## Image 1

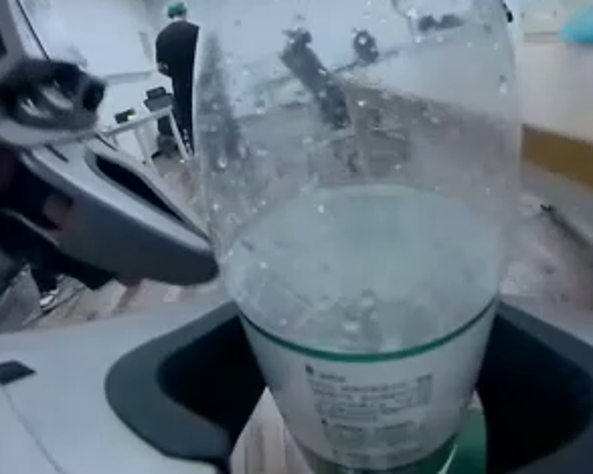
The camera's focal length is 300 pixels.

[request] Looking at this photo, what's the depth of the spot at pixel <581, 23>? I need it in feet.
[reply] Around 0.8 ft.
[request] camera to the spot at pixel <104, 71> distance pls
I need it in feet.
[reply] Maybe 12.0 ft.
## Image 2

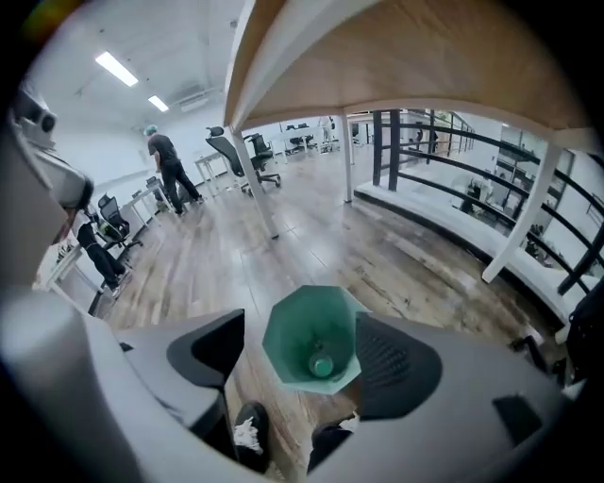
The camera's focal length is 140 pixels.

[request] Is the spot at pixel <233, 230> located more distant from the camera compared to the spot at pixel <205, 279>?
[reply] yes
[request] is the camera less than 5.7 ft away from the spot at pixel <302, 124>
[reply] no
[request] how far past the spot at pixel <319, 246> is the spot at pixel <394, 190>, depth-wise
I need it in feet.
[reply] Just about 0.4 ft.
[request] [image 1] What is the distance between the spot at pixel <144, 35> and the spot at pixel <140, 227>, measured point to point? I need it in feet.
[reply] I get 20.6 ft.
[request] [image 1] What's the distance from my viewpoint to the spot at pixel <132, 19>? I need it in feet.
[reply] Around 13.9 ft.
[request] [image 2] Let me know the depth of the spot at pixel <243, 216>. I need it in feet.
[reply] Around 4.5 ft.
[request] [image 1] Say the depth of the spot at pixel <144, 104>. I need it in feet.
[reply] The spot at pixel <144, 104> sits about 14.7 ft away.
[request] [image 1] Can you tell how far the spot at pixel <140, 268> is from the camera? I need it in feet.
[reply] I'd estimate 0.5 ft.
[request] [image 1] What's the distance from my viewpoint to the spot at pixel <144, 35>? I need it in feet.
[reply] Estimated at 15.2 ft.
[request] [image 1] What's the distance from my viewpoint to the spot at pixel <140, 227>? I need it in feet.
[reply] It's 0.4 ft away.
